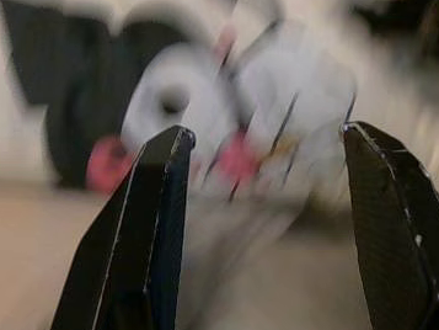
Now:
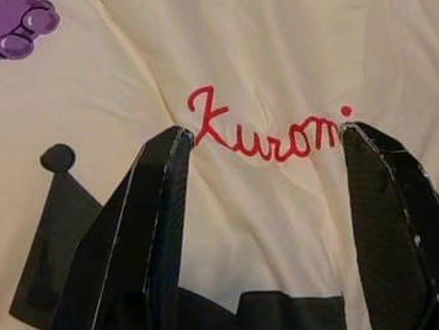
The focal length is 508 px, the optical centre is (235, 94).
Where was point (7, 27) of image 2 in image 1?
out of view
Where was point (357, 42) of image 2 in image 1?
out of view
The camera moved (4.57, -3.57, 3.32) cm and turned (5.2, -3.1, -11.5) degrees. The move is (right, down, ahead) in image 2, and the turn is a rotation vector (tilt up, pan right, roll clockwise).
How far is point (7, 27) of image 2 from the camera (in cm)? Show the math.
Match in image 1: out of view, so can't triangulate
Depth by eye ≈ 35.2 cm
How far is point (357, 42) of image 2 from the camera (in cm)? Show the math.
Match in image 1: out of view, so can't triangulate
Depth by eye ≈ 38.3 cm
